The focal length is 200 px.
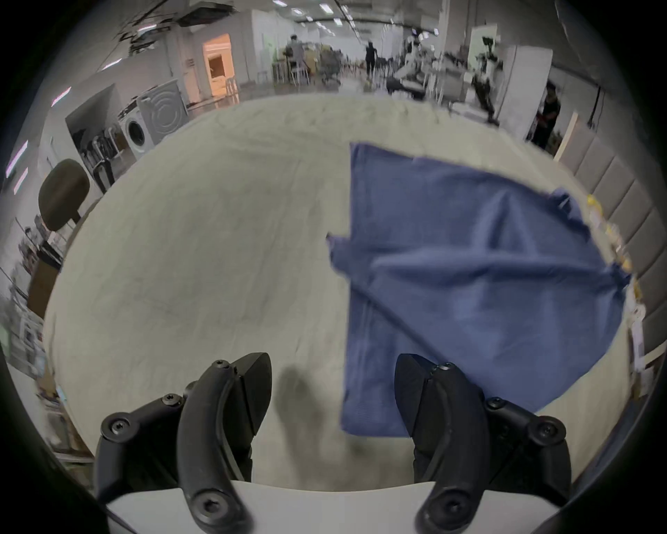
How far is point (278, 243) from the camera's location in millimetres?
172

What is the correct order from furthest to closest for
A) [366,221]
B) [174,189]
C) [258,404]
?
[174,189] → [366,221] → [258,404]

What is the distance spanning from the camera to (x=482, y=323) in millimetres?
126

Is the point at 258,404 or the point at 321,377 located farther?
the point at 321,377

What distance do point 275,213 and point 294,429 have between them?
0.616 feet

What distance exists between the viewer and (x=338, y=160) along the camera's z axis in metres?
0.252

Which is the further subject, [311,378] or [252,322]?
[252,322]

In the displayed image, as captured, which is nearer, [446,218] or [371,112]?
[446,218]

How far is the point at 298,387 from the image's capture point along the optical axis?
0.110 meters

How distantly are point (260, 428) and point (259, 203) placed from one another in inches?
8.22

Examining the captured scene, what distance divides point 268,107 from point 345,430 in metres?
0.766

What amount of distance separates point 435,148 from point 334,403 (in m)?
0.403

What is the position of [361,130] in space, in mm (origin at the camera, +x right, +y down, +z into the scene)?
(53, -265, 321)

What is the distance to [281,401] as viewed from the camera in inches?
4.12

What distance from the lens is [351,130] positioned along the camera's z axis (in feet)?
1.049

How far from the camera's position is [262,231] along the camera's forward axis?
18.0cm

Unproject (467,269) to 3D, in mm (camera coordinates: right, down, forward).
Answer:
(113, 2, 143)

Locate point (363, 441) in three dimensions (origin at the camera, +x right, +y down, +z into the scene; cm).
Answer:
(1.8, 10.6, 9.0)

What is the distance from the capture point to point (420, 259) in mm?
149

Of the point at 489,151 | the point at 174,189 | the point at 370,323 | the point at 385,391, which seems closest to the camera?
the point at 385,391

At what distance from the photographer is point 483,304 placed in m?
0.133

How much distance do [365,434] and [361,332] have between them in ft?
0.224

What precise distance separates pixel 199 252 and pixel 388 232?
0.186m
